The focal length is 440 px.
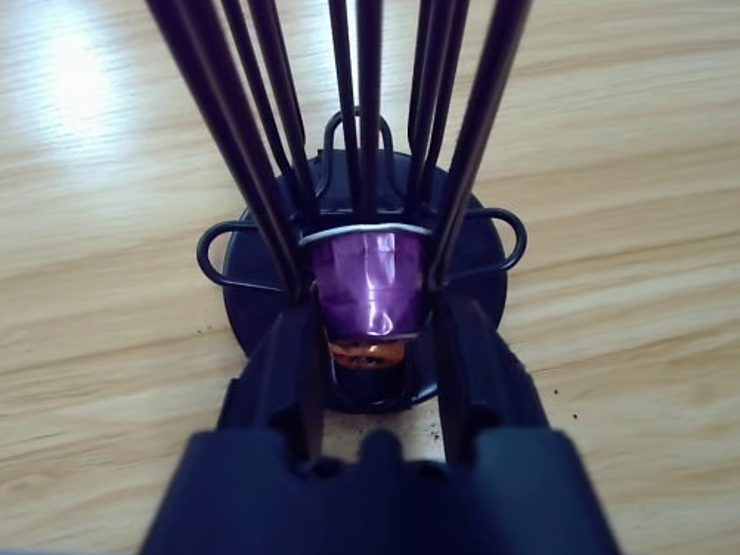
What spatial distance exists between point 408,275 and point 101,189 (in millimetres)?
160

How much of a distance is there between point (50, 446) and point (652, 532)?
219 mm

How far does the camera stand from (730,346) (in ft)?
0.557

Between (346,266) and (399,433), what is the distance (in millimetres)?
83

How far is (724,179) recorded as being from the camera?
0.655 feet

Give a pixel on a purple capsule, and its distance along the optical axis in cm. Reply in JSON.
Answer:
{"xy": [370, 287], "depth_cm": 10.2}

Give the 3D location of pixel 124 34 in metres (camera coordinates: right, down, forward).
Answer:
(-0.120, -0.119, 0.230)

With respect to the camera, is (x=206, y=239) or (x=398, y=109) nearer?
(x=206, y=239)

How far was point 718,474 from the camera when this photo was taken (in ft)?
0.496

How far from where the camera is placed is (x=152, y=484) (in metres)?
0.150

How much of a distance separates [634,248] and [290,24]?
0.637ft

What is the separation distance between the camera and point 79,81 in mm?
219

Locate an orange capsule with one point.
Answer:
(367,353)

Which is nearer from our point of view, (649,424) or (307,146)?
(649,424)

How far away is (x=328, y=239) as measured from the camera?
0.106 metres

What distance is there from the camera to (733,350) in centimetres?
16.9

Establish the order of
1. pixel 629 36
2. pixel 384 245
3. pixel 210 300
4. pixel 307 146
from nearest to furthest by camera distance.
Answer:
1. pixel 384 245
2. pixel 210 300
3. pixel 307 146
4. pixel 629 36

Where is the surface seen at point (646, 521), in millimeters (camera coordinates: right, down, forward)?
(99, 87, 145)

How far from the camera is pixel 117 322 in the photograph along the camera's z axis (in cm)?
17.4
